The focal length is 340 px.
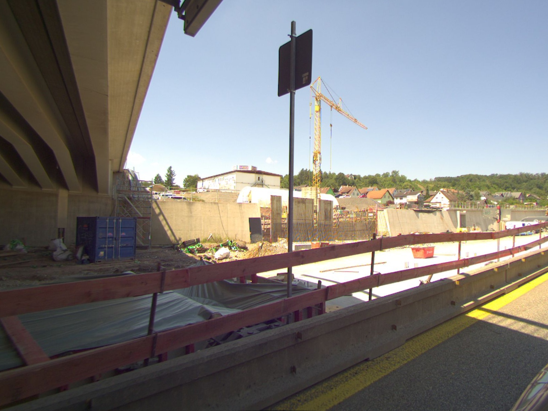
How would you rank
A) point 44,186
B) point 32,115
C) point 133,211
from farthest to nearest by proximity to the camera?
point 133,211
point 44,186
point 32,115

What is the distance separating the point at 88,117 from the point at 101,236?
10444 millimetres

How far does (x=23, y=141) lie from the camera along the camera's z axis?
52.9ft

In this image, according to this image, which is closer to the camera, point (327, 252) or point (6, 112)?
point (6, 112)

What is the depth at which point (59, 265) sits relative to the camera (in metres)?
18.5

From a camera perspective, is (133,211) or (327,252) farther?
(133,211)

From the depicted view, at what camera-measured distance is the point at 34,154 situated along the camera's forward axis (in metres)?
19.8

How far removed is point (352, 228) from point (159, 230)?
28.1 metres

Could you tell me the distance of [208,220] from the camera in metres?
31.5

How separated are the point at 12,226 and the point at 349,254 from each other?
2322 centimetres

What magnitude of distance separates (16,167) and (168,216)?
36.8 ft

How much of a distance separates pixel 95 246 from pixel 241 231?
14.6 meters

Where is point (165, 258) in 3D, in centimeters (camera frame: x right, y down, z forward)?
(-726, 344, 2294)

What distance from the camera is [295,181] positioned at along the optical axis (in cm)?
387

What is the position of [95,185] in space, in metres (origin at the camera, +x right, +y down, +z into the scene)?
(-14.05, -1.52, 27.07)

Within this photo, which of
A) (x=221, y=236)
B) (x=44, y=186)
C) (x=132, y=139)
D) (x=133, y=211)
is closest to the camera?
(x=132, y=139)

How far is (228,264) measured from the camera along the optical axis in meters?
18.8

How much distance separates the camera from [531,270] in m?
7.02

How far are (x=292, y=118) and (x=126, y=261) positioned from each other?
1937 cm

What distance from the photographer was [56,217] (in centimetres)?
2527

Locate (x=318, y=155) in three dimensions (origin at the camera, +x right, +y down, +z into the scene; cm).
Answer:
(816, -888, 6221)

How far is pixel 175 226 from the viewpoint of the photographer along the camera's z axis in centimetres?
3024

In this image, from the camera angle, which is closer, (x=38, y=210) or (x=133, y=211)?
(x=38, y=210)
